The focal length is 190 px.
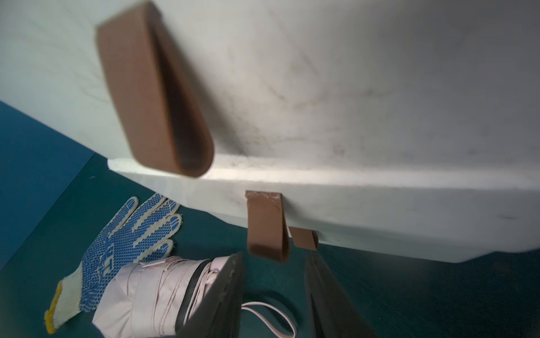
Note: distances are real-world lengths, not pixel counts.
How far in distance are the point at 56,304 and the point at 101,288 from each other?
3.37 inches

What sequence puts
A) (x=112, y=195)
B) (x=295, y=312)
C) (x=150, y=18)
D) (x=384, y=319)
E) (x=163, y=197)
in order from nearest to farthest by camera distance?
(x=150, y=18) → (x=384, y=319) → (x=295, y=312) → (x=163, y=197) → (x=112, y=195)

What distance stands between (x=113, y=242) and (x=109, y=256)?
21 mm

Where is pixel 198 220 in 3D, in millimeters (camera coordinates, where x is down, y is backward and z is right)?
(80, -274, -103)

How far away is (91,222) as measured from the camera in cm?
36.4

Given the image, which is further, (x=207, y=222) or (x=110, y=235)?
(x=110, y=235)

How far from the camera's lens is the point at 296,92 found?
0.039 metres

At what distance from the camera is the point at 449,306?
0.488ft

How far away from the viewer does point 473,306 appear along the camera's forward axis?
0.144 m

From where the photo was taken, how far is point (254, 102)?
0.044 metres

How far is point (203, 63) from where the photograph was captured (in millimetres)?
40

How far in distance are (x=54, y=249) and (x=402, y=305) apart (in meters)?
0.568

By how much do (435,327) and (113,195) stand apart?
509 mm

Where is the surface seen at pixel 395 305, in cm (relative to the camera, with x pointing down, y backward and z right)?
(11.4, -16.0, 10.6)

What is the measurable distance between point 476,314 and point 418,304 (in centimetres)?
3.5

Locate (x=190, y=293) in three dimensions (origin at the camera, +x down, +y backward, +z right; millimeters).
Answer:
(123, -189, -79)

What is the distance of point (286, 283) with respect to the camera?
195 millimetres

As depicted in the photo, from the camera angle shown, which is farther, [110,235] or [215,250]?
[110,235]

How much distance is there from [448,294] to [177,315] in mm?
240

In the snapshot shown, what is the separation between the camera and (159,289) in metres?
0.202

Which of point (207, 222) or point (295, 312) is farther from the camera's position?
point (207, 222)

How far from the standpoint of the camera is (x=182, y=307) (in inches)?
7.33

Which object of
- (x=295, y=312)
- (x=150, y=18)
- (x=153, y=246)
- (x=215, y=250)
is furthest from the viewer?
(x=153, y=246)
